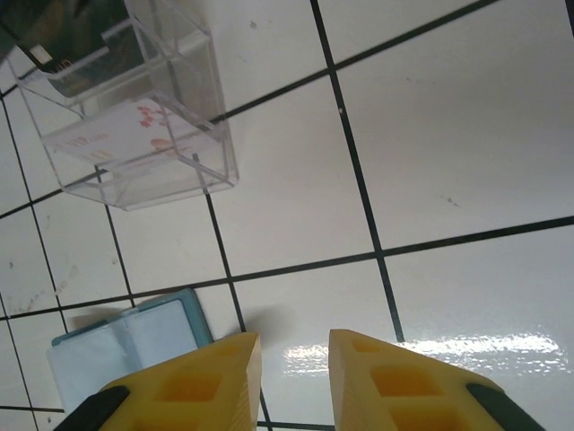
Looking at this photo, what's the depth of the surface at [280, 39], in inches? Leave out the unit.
7.7
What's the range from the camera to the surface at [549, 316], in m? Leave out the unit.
0.157
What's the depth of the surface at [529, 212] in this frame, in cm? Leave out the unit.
15.5
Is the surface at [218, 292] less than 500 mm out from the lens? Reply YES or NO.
YES.
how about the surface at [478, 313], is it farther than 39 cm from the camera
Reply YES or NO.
NO.
